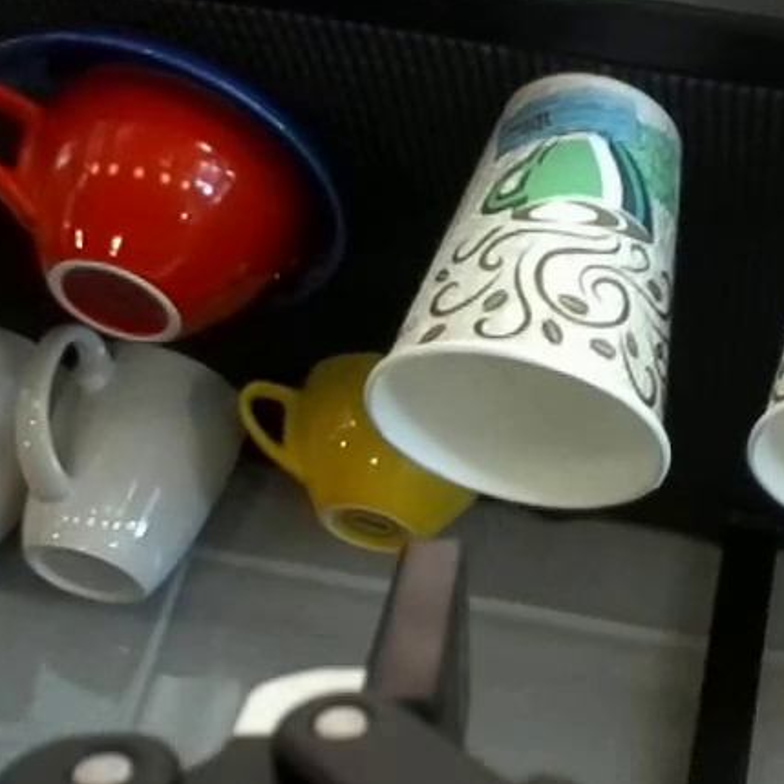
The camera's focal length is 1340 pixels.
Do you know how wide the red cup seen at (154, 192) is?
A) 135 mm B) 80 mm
B)
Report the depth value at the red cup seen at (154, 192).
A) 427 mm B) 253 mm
A)
